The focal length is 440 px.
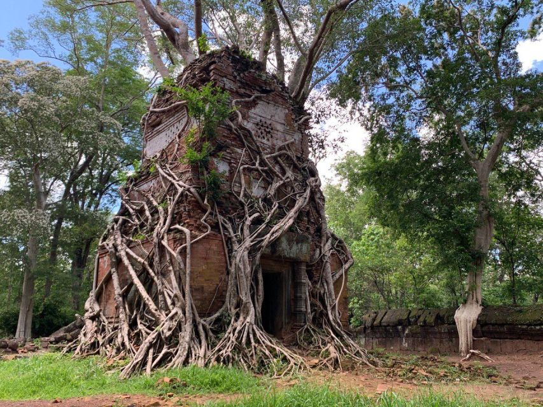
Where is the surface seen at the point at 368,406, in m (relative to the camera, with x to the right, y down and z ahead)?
(0.69, 1.44, 3.11)

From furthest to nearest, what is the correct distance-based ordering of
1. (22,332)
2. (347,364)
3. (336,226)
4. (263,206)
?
(336,226), (22,332), (263,206), (347,364)

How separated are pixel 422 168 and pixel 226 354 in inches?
320

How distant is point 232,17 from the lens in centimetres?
1277

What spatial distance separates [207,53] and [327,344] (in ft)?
18.0

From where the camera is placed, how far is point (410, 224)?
36.3ft

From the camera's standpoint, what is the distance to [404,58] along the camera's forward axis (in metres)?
11.6

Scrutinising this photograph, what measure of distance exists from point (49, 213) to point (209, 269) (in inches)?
426

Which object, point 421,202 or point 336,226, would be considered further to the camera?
point 336,226

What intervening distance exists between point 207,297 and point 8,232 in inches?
421

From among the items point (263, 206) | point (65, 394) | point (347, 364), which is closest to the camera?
point (65, 394)

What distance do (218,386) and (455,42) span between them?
10.9 metres

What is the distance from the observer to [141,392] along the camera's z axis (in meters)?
4.04

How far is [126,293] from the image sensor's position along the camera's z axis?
675 centimetres

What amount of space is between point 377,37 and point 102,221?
12.1 meters

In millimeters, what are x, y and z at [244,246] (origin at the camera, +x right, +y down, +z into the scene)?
(-393, 617, 6309)

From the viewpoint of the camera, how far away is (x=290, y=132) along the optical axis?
28.5 ft

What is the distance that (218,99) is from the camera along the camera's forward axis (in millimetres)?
7113

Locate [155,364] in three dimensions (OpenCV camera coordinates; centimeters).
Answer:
(-135, 187, 511)

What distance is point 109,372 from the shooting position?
16.9 ft

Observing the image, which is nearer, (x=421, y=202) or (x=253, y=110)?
(x=253, y=110)

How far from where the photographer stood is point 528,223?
1212 cm

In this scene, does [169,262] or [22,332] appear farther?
[22,332]
